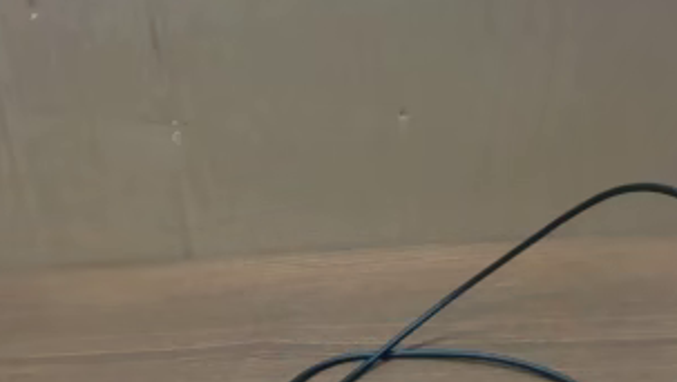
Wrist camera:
* **depth reading for the spot at pixel (622, 217):** 24 in
* **the spot at pixel (363, 213) camera distance:** 25 in
* **the spot at pixel (452, 21) z distance from camera:** 23 in
* **the spot at pixel (617, 130) camera depth:** 24 in
* **d(the spot at pixel (363, 213), the spot at pixel (242, 39)):** 7 in
